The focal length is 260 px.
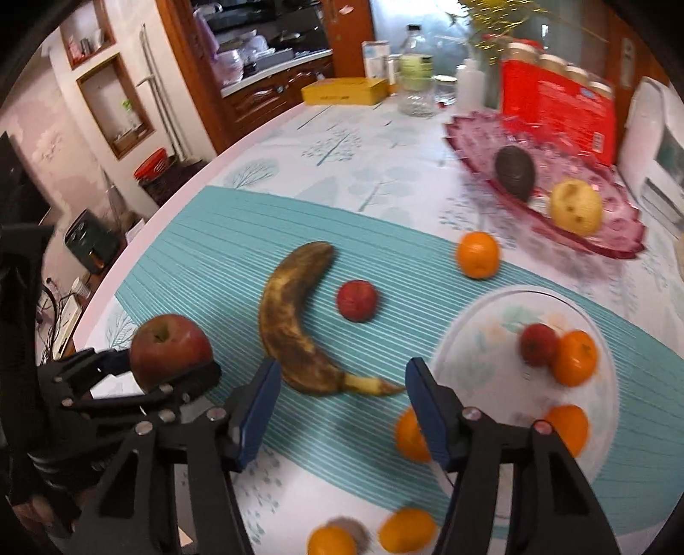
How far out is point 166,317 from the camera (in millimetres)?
148

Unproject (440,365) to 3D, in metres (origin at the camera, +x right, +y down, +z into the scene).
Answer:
(0.071, 0.053, 0.177)

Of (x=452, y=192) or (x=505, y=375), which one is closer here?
(x=505, y=375)

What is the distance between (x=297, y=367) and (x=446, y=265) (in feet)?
0.50

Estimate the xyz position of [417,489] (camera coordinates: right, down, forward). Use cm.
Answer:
(4.9, 13.1, 13.3)

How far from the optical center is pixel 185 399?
0.11m

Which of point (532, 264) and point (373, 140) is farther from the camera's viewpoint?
point (373, 140)

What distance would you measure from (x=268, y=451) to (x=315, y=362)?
0.259ft

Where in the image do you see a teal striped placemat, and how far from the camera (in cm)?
(205, 256), 27.1 cm

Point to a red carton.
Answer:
(555, 107)

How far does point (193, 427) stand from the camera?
0.215ft

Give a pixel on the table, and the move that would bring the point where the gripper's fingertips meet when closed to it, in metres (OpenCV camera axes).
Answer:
(385,141), offset (0.064, -0.273, 0.224)

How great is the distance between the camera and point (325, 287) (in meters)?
0.23

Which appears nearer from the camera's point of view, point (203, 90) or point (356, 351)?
point (356, 351)

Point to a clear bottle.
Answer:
(416, 72)

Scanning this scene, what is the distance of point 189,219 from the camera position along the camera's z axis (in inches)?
12.61

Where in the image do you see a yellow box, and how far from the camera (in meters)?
(344, 92), 0.453 meters

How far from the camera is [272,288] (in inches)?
7.69

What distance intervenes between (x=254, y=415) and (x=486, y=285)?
20.6 centimetres

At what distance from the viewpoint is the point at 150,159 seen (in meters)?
0.89

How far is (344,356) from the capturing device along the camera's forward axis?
191 mm

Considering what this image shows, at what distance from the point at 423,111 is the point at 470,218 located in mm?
306
